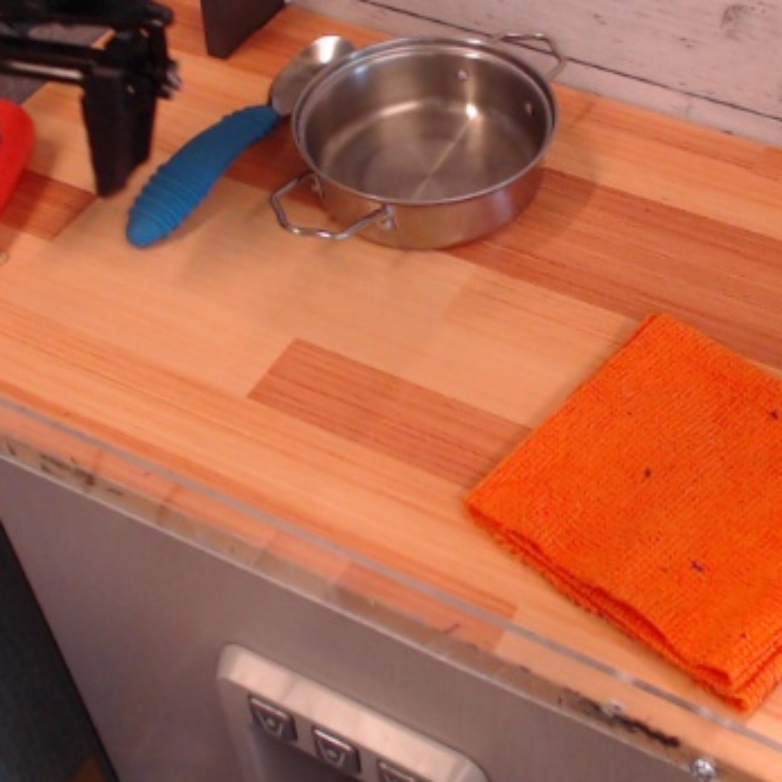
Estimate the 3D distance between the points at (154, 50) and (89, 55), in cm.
2.4
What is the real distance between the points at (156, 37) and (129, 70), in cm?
1.4
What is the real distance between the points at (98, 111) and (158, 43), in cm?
3.0
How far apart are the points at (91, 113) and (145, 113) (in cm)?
2.7
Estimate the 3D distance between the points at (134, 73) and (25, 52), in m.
0.038
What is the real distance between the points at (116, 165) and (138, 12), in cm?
5.3
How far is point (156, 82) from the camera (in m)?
0.441
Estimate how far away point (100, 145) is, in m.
0.449
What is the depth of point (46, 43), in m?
0.449
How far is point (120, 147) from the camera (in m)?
0.448
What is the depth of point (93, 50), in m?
0.446
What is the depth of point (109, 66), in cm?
43.2
